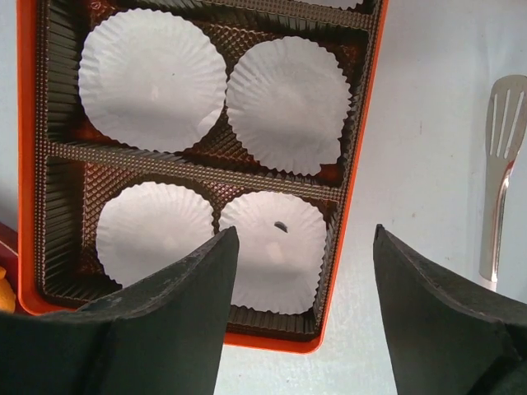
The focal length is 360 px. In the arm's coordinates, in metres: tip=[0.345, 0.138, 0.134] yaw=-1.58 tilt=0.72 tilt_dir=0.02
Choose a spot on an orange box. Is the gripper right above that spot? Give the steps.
Orange box: at (37, 304)
Where the gripper would land: (308, 195)
Offset right in the picture: about -0.177 m
Offset up in the picture: about -0.068 m
Picture right, in the arm's axes = (cos(yaw), sin(yaw)) = (cos(-1.58), sin(-1.58)) = (-0.009, -1.000)
Picture up, in the arm's axes = (-sin(yaw), cos(yaw)) = (1.000, -0.009)
Move = offset right * picture right + offset up * picture up = -0.177 * (-0.009, -1.000) + (-0.068) * (1.000, -0.009) = (-0.066, 0.178) m
Goal = tip + move = (0.345, 0.138) + (-0.066, 0.178) = (0.279, 0.316) m
Distance to move = sqrt((-0.066)^2 + 0.178^2) = 0.190 m
Lined up (within 0.02 m)? 0.190 >= 0.02, so no
